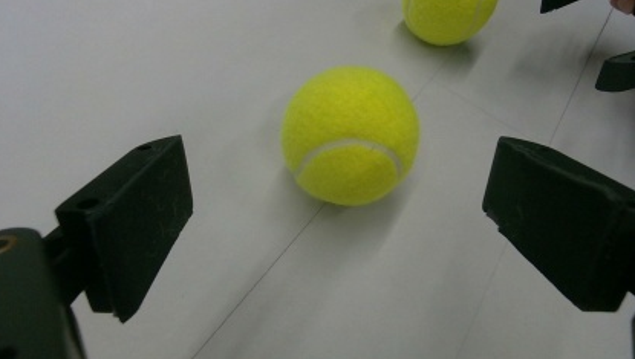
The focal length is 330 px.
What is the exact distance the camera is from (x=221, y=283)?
152 mm

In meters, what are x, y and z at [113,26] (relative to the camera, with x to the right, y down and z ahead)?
(-0.140, -0.105, 0.227)

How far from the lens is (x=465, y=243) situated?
18.0cm

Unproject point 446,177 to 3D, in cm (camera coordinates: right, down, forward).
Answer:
(7.8, -0.1, 20.1)

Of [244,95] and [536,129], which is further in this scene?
[536,129]

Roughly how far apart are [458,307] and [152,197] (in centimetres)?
14.8

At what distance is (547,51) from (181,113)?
0.993 feet

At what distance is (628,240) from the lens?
6.2 cm

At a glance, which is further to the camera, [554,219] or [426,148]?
[426,148]

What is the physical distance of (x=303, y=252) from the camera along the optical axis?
0.164m

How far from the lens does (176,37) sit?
0.229 meters

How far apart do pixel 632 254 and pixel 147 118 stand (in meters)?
0.210

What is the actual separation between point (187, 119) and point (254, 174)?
5.5cm

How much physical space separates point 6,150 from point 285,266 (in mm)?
157

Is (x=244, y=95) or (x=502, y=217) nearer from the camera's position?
(x=502, y=217)

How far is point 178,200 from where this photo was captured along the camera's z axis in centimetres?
8.8

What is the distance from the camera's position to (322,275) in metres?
0.160

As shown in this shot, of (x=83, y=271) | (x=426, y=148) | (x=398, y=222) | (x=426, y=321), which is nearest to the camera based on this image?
(x=83, y=271)

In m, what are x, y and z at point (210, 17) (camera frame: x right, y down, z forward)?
(-0.080, -0.120, 0.246)

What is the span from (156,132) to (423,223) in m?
0.158

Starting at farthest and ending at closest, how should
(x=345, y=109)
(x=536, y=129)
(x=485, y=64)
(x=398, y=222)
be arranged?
(x=485, y=64), (x=536, y=129), (x=398, y=222), (x=345, y=109)

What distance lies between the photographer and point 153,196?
0.077 m

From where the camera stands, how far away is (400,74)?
24.3 centimetres
